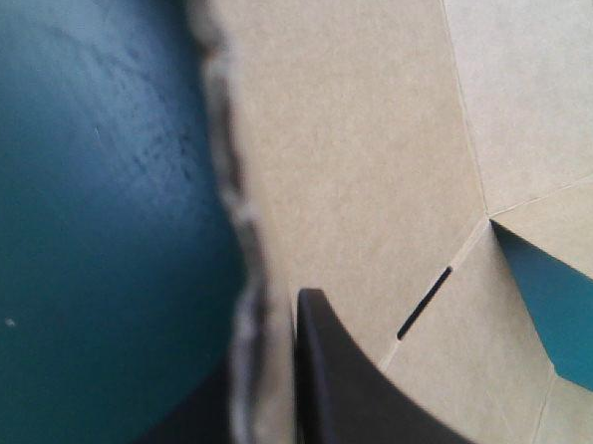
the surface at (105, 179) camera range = 0.256 m
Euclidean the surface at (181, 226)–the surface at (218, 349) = 0.071 m
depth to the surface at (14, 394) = 0.254 m
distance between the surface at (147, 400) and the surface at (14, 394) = 0.065 m
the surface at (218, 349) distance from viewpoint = 0.274 m
